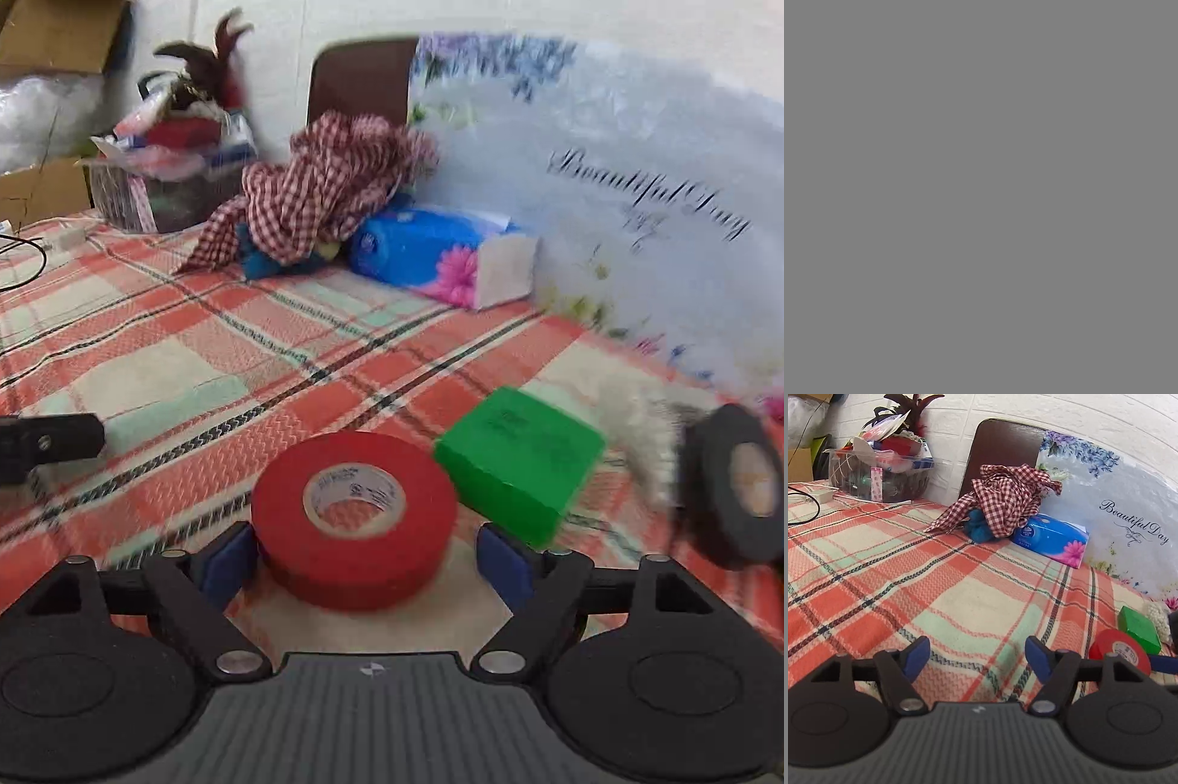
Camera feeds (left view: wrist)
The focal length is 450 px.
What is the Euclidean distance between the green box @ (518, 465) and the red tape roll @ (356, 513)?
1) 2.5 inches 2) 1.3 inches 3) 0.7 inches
1
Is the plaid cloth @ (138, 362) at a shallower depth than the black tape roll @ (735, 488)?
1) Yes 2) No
2
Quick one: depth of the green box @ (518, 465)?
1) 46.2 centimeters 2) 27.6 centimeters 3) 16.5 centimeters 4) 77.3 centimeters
3
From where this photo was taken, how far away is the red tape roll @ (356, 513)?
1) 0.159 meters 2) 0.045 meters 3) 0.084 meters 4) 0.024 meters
1
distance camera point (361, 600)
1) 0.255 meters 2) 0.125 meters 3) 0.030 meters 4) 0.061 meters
2
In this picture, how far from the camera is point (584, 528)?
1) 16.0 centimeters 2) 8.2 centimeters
1
